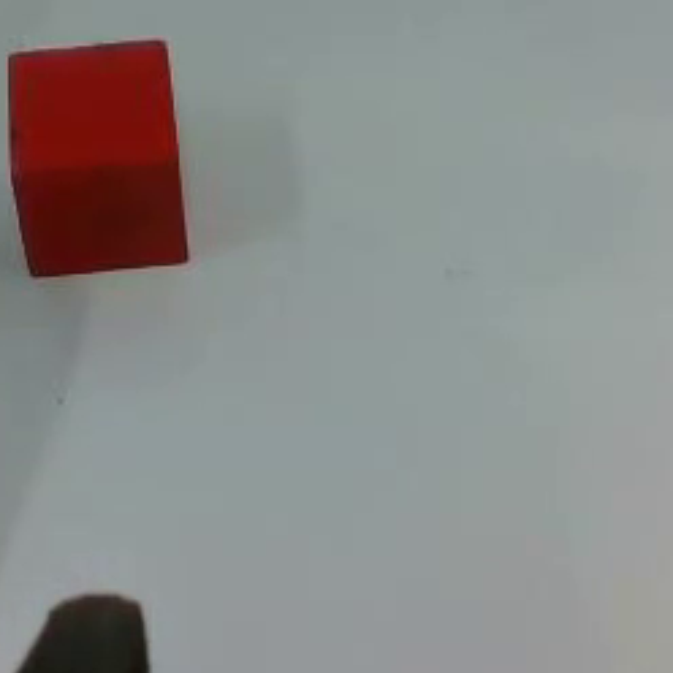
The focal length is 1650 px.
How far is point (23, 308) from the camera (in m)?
0.491
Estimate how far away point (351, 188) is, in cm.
51.4
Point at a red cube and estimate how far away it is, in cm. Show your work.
Position in the image: (93, 107)
Edge pixels: (84, 46), (105, 270)
Size in pixels = sqrt((105 - 84)^2 + (270 - 46)^2) = 225 px
True size: about 6.7 cm
Distance = focal length * true size / size in pixels = 1650 * 6.7 / 225 = 49.1 cm
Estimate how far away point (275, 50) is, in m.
0.557
